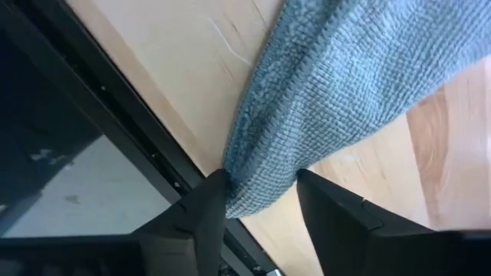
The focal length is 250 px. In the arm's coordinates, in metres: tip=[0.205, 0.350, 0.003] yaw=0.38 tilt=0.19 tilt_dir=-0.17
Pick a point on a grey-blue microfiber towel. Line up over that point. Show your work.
Grey-blue microfiber towel: pixel (360, 54)
Going straight down, the gripper lands at: (268, 180)
Offset right in the picture ≈ 0.035 m
Offset up in the picture ≈ 0.052 m
Picture right, in the arm's axes = (cos(yaw), sin(yaw)) = (cos(0.38), sin(0.38)) = (0.929, 0.371)
Picture up, in the arm's axes = (-sin(yaw), cos(yaw)) = (-0.371, 0.929)
Move = offset right * picture right + offset up * picture up = 0.035 * (0.929, 0.371) + 0.052 * (-0.371, 0.929) = (0.013, 0.061) m
Target = tip + move = (0.205, 0.350) + (0.013, 0.061) = (0.218, 0.411) m
Length of the move = sqrt(0.013^2 + 0.061^2) = 0.062 m
Lined up already (within 0.02 m)? 0.062 >= 0.02, so no
